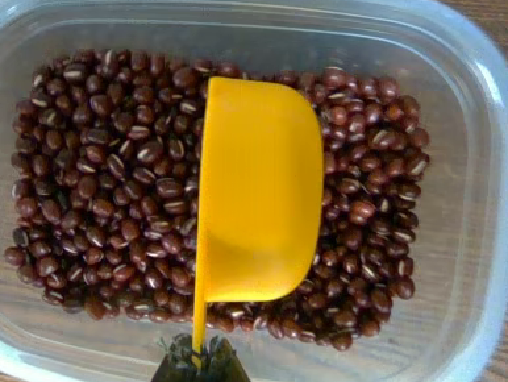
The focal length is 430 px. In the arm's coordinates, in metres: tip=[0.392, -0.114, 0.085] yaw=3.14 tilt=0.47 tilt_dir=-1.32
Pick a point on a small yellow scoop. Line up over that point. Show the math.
Small yellow scoop: pixel (261, 140)
Where the gripper would land: (226, 304)
Error right in the picture ≈ 0.012 m
Error up in the picture ≈ 0.050 m
Picture right, in the arm's axes = (cos(yaw), sin(yaw)) = (cos(3.14), sin(3.14)) = (-1.000, 0.002)
Picture up, in the arm's axes = (-sin(yaw), cos(yaw)) = (-0.002, -1.000)
Move = error right · picture right + error up · picture up = 0.012 · (-1.000, 0.002) + 0.050 · (-0.002, -1.000) = (-0.012, -0.050) m
Target = tip + move = (0.392, -0.114) + (-0.012, -0.050) = (0.380, -0.164) m
Length of the move = √((-0.012)² + (-0.050)²) = 0.051 m
Lined up already (within 0.02 m)? 0.051 ≥ 0.02, so no
